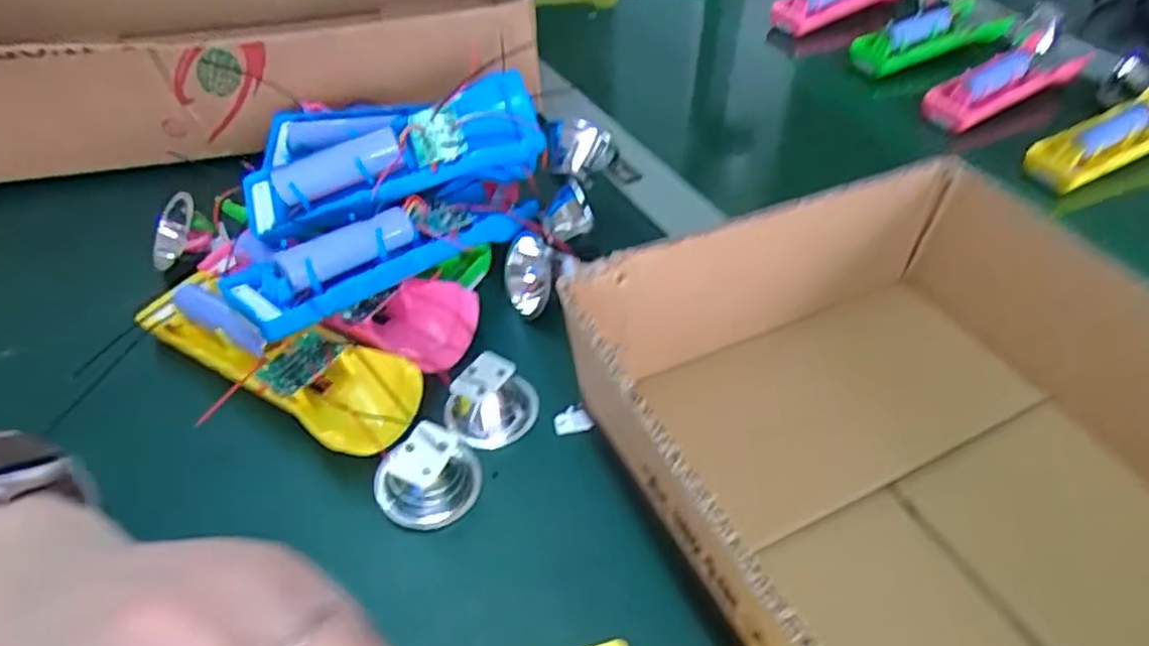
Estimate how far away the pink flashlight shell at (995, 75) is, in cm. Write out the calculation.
Edges: (943, 131), (1088, 53)
Actual size ≈ 12.7 cm
Size in the image = √((1088 - 943)² + (131 - 53)²) = 165 px
Focal length ≈ 680 px
Distance = focal length × actual size / size in the image = 680 × 12.7 / 165 = 52.3 cm
